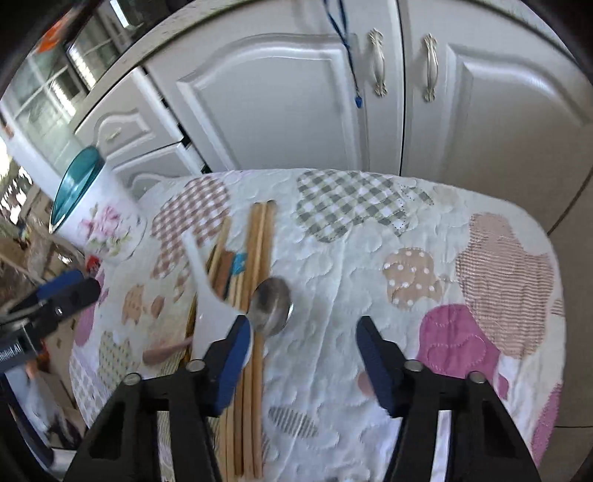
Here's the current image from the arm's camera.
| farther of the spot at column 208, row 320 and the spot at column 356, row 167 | the spot at column 356, row 167 |
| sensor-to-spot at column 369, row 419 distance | 4.6in |
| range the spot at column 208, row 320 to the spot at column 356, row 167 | 14.9in |
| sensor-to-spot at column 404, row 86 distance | 9.0in |
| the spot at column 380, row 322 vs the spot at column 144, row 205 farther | the spot at column 144, row 205 |
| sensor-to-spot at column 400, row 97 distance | 9.7in |
